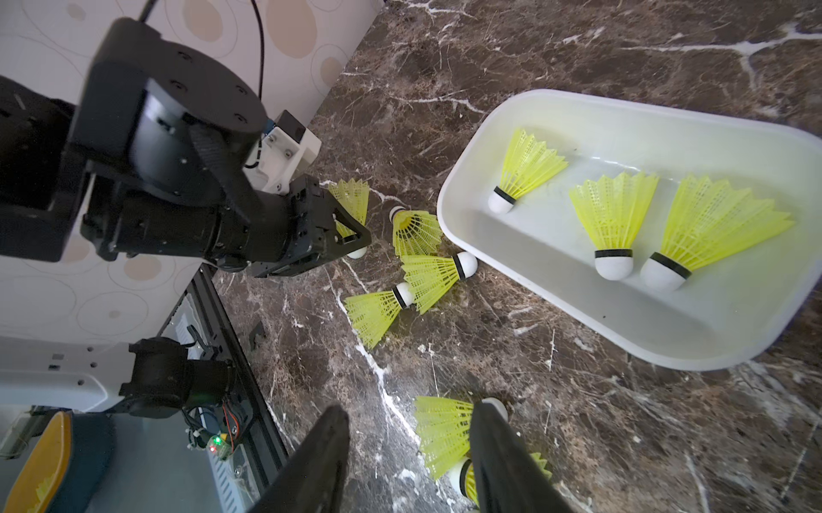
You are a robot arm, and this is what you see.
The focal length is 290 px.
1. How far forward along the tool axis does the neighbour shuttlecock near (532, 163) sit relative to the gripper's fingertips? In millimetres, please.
About 223 millimetres.
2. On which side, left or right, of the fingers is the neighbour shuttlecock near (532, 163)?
Right.
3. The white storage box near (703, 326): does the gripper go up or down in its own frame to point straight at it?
Down.
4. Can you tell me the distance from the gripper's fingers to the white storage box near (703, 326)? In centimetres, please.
About 24.9 centimetres.
